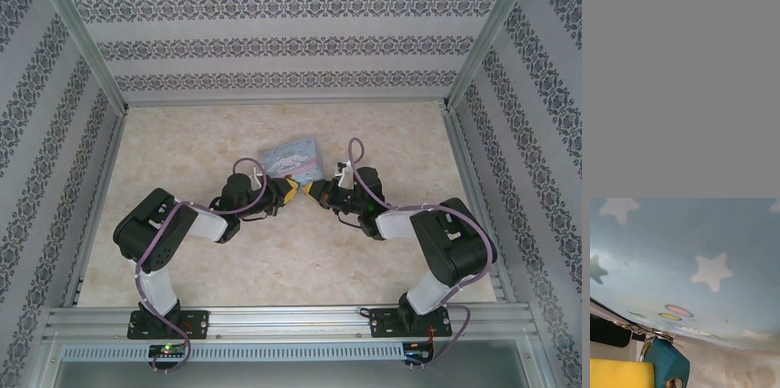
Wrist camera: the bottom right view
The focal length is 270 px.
How far away from the viewer does the small teal padlock at (667, 366) sit? Use centimetres. A rough figure will do.
12cm
Find the distance between the small teal padlock at (667, 366) and point (732, 382). Use centimetres. A rough figure will do.
15cm
Is point (739, 386) less than 10cm away from where the picture was taken? Answer yes or no.
no
